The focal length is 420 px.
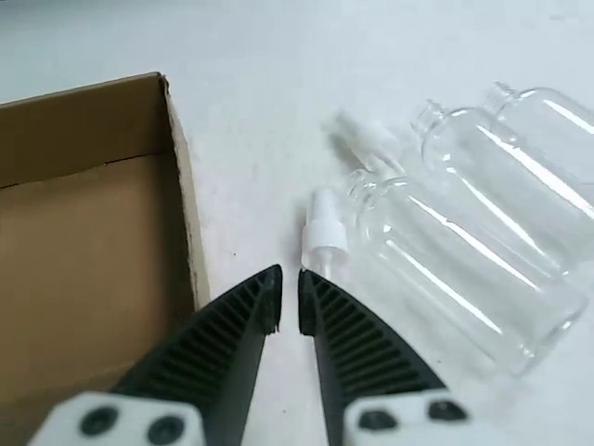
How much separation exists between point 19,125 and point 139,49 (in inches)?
5.31

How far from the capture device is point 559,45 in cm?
32.1

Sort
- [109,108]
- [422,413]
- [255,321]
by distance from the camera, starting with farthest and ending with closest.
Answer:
1. [109,108]
2. [255,321]
3. [422,413]

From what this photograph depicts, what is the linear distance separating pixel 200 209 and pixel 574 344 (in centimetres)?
20.6

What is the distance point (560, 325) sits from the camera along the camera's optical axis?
0.201 metres

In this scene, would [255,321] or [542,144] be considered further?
[542,144]

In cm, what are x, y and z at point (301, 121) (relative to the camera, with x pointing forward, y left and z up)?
(28.7, 0.2, 7.0)

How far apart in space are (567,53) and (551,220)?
16.8 cm

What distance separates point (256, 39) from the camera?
336 millimetres

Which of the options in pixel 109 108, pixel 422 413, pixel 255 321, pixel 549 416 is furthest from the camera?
pixel 109 108

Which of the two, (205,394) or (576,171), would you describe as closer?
(205,394)

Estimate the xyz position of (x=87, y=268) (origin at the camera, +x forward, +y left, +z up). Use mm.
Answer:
(232, 119, -25)

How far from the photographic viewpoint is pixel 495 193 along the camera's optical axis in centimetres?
23.5

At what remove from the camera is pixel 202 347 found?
9.7 cm

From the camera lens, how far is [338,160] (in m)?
0.266

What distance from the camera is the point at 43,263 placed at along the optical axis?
0.767 ft

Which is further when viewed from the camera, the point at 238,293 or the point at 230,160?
the point at 230,160

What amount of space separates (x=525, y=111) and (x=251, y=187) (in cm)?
18.4

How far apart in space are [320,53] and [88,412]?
1.003ft

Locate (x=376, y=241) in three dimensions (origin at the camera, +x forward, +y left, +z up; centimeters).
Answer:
(22.5, -3.9, -1.0)

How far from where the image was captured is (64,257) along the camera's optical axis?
0.773 ft

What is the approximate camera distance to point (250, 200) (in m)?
0.251

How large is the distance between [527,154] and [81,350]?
0.268m
